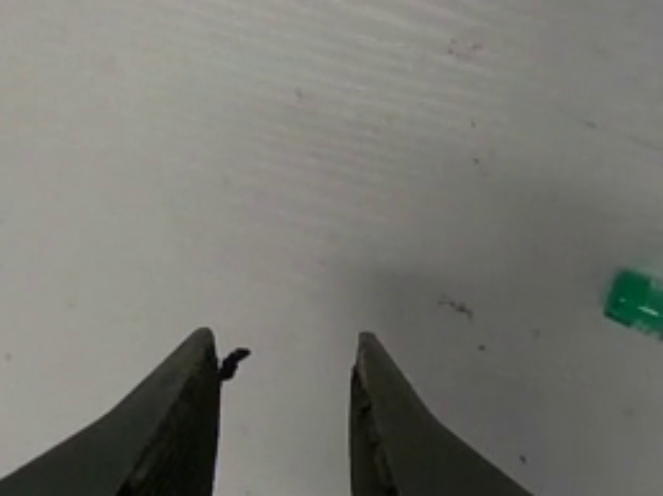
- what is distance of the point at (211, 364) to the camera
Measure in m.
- around 0.146 metres
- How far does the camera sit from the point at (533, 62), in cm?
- around 17.6 centimetres
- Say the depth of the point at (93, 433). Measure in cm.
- around 10.5 centimetres
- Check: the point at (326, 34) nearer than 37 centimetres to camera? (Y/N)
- Y
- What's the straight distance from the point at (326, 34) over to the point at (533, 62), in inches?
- around 1.5 inches
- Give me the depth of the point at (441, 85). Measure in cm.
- around 18.2 centimetres
